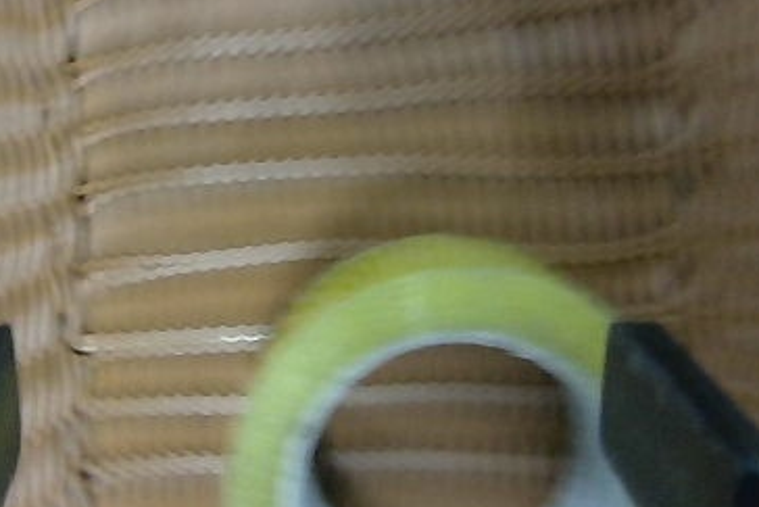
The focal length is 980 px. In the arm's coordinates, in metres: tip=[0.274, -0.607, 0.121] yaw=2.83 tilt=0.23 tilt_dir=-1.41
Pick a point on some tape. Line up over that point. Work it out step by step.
Tape: at (409, 295)
Spot straight below the gripper: (333, 238)
Gap right in the image ≈ 0.020 m
Gap up in the image ≈ -0.007 m
Image right, in the arm's axes = (cos(yaw), sin(yaw)) = (cos(2.83), sin(2.83)) = (-0.952, 0.307)
Image up, in the arm's axes = (-sin(yaw), cos(yaw)) = (-0.307, -0.952)
Move = gap right × image right + gap up × image up = 0.020 × (-0.952, 0.307) + (-0.007) × (-0.307, -0.952) = (-0.017, 0.013) m
Goal = tip + move = (0.274, -0.607) + (-0.017, 0.013) = (0.257, -0.594) m
Length of the move = √((-0.017)² + 0.013²) = 0.021 m
Already lined up (within 0.02 m)? 0.021 ≥ 0.02, so no
